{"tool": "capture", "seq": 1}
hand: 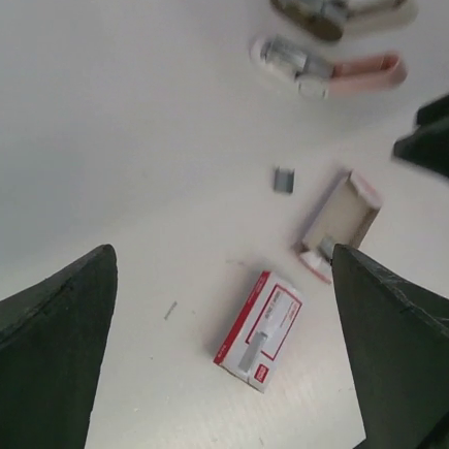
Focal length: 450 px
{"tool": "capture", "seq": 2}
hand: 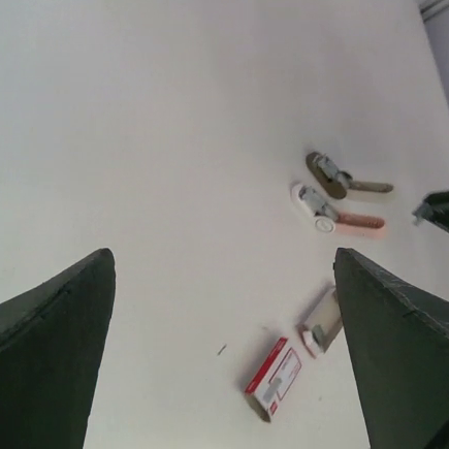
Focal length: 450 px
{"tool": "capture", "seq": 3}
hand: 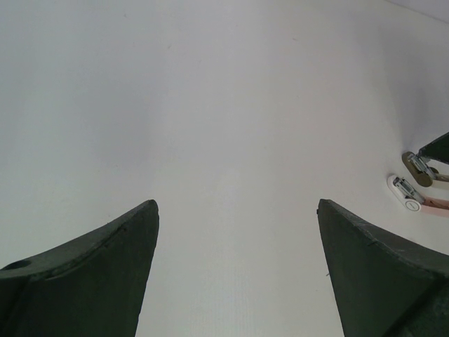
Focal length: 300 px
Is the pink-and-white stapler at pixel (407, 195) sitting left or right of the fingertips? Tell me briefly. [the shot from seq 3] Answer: The lateral correction needed for the pink-and-white stapler at pixel (407, 195) is to the right.
